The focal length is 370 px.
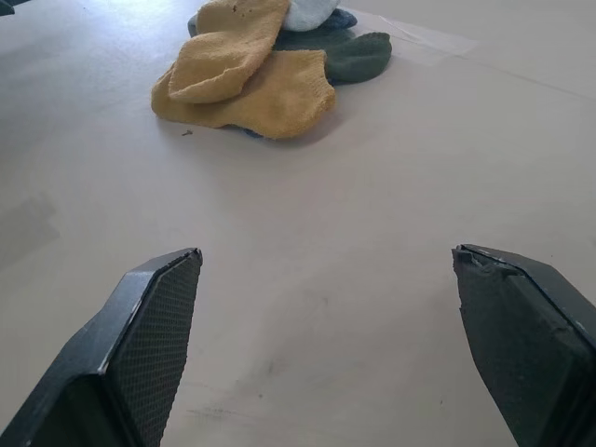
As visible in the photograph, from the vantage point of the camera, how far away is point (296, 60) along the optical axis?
0.278m

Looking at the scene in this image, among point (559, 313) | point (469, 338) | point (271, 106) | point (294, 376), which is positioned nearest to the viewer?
point (559, 313)

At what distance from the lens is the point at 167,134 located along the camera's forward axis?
0.296 m

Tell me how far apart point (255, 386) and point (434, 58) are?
0.296m

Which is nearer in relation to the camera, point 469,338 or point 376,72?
point 469,338

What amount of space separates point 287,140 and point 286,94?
1.23 inches

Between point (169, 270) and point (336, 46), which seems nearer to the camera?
point (169, 270)

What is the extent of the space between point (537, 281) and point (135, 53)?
0.443m

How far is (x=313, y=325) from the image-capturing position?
0.530 feet

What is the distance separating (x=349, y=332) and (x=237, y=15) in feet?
0.965

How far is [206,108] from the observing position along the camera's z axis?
0.281m

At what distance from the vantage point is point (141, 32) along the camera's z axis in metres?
0.438

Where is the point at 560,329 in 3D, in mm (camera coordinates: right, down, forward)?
(44, 17, 60)

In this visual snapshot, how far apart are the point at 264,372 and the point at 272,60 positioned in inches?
9.21

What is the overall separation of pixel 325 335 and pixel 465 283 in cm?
7.8

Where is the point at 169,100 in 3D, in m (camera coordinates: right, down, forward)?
(-0.097, -0.098, 0.286)

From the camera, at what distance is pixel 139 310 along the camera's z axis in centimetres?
6.5

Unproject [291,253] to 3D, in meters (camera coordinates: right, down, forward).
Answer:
(-0.001, 0.015, 0.191)

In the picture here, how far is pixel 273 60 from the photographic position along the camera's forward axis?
286mm

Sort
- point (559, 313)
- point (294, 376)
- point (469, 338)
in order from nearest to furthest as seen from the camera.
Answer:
1. point (559, 313)
2. point (469, 338)
3. point (294, 376)

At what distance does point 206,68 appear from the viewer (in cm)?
27.3

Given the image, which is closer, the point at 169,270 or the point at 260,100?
the point at 169,270

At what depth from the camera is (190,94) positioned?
25.9cm
